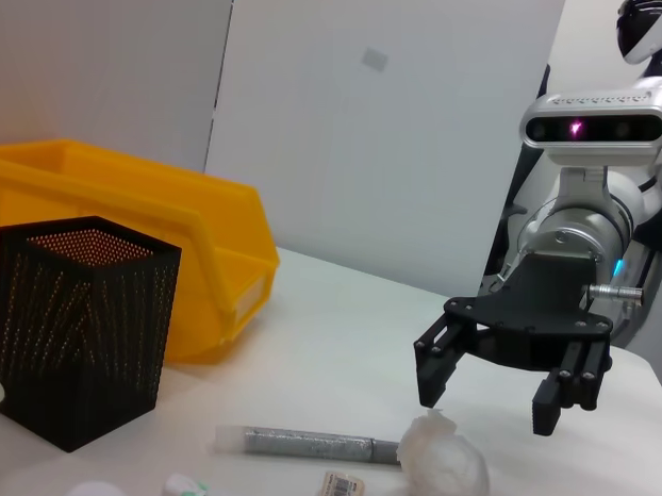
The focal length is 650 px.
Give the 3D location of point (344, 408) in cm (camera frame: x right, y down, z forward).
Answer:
(1.0, 11.8, 47.6)

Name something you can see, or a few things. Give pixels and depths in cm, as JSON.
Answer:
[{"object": "white paper ball", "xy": [445, 463], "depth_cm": 35.9}]

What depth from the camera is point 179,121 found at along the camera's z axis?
79.0 centimetres

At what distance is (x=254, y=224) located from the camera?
1.869 feet

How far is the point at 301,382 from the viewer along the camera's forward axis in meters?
0.501

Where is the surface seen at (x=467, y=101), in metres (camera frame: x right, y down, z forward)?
(0.170, -0.182, 0.811)

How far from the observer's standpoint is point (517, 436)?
1.622 feet

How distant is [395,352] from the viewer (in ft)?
1.970

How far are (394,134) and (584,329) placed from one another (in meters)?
0.512

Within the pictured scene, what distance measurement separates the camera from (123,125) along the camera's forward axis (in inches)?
26.87

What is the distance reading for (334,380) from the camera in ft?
1.692

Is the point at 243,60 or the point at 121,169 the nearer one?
the point at 121,169

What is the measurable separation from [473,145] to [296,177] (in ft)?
0.763

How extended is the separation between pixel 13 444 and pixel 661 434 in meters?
0.499

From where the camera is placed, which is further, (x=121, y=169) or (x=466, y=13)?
(x=466, y=13)

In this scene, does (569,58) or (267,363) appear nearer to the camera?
(267,363)

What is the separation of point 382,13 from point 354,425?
0.543 metres

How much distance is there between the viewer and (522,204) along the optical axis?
2.570 meters
